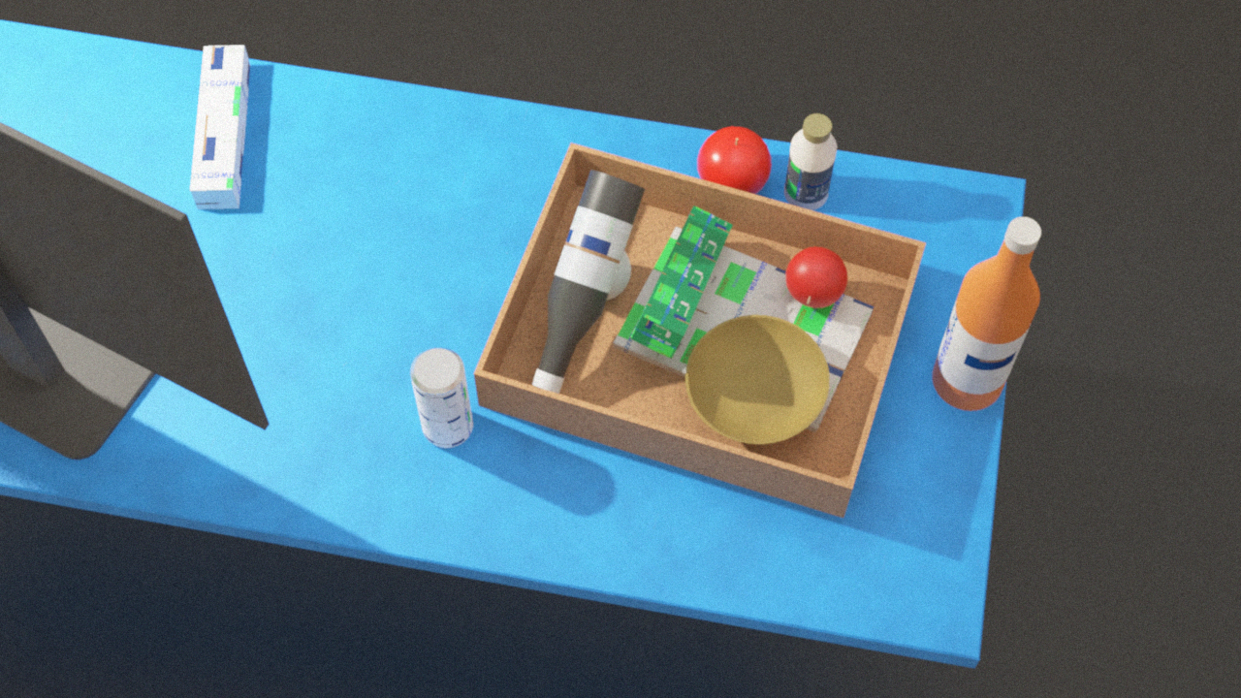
Could you tell me the width of the bottle at column 586, row 270 in m? Number only.
Answer: 0.06
How long is the bottle at column 586, row 270, as best you can tell in m? Number only.
Answer: 0.23
How wide is the can at column 442, row 396, so I know how far to open the claw in m? Number only.
Answer: 0.05
Is the bowl at column 757, row 379 more than 0.06 m wide, edge to edge? (yes/no)
Answer: yes
What distance separates the bowl at column 757, row 379 from the can at column 442, row 396 in m? Number only.
Answer: 0.34
